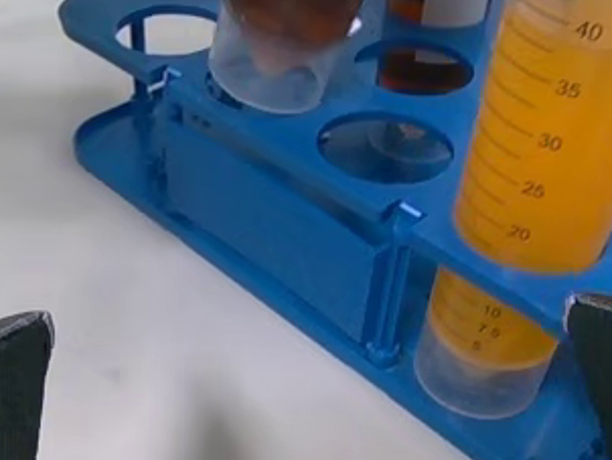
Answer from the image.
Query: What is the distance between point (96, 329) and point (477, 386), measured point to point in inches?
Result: About 3 inches
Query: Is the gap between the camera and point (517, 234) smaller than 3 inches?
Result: No
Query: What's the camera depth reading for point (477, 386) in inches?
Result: About 6 inches
